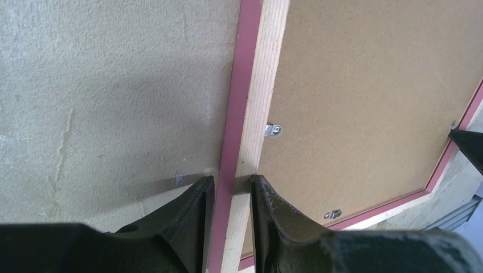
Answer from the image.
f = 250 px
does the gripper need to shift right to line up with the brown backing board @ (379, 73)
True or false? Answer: true
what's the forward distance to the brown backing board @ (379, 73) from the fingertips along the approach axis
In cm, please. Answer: 8.4 centimetres
